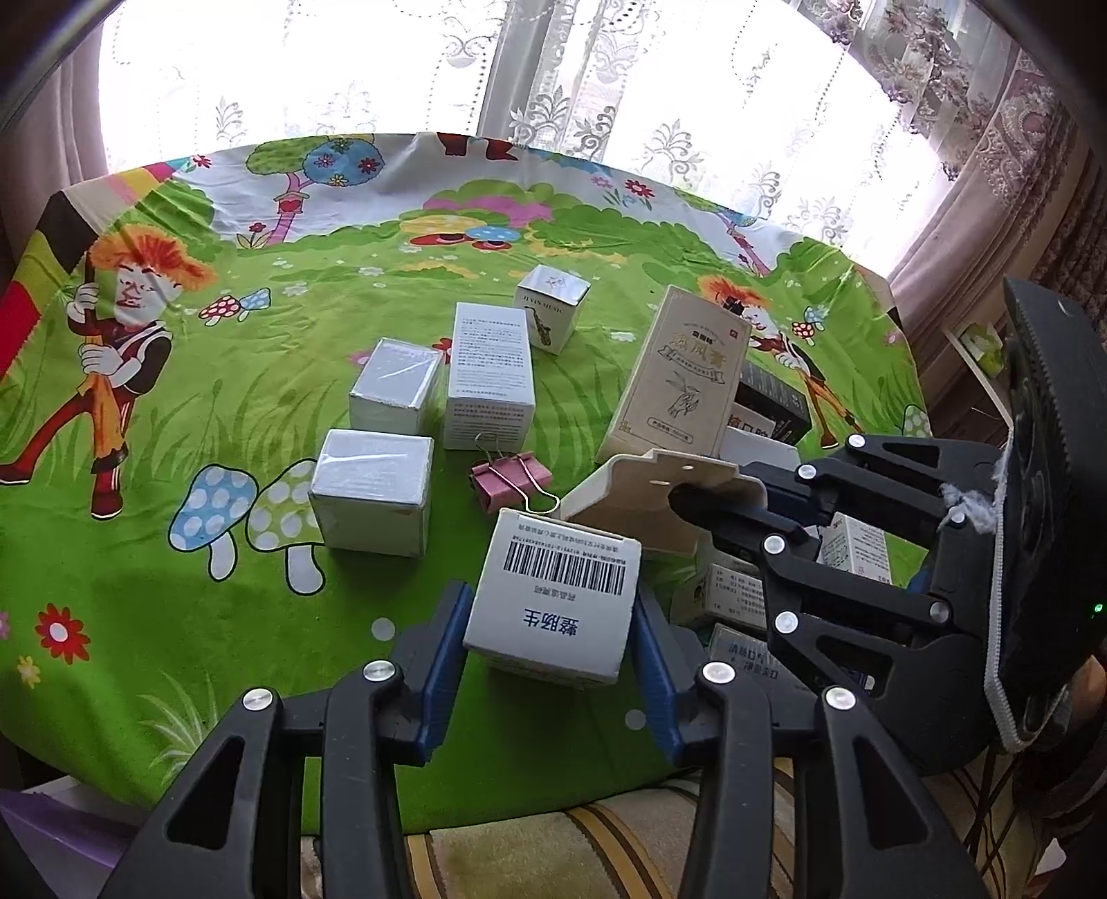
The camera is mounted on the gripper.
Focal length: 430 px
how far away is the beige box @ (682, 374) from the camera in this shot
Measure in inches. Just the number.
7.6
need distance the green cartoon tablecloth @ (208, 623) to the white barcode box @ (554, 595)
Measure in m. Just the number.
0.151
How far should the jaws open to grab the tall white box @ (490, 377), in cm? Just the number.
4.1
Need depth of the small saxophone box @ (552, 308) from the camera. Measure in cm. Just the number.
25.1
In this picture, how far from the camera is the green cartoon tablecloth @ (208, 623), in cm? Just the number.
13.1
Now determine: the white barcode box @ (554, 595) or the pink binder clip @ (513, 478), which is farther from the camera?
pink binder clip
